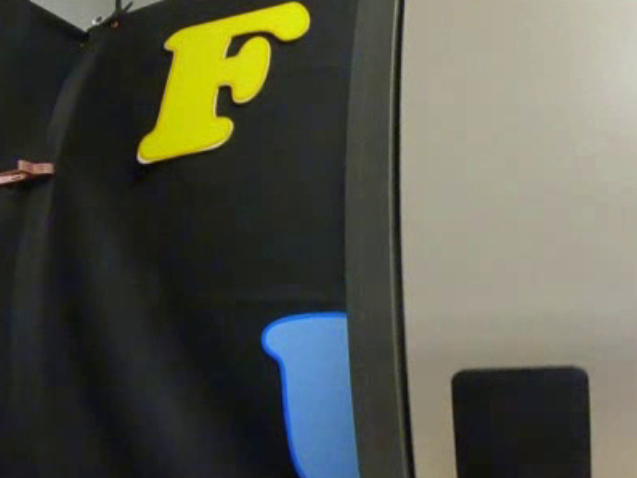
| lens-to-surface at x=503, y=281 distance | 144 mm |
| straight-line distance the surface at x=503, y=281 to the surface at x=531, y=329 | 19 mm |
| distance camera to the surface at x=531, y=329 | 138 mm |
